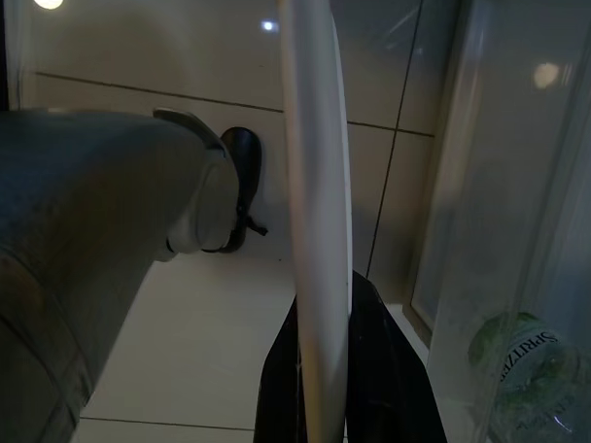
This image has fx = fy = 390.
Q: Estimate the distance from the camera to the spot at pixel (x=407, y=227). Roughly is fine. Tell me briefly.
A: Around 63 centimeters.
Q: What's the distance to the spot at pixel (x=449, y=173) from the camera position? Roughly is fine. Tell me briefly.
A: Roughly 52 centimeters from the viewpoint.
Q: Estimate depth: the spot at pixel (x=299, y=362). Roughly is fine. Tell me briefly.
A: Maybe 7 centimeters.
Q: hey which is further back, the spot at pixel (x=391, y=357) or the spot at pixel (x=162, y=37)
Answer in a sentence.
A: The spot at pixel (x=162, y=37), it's more distant.
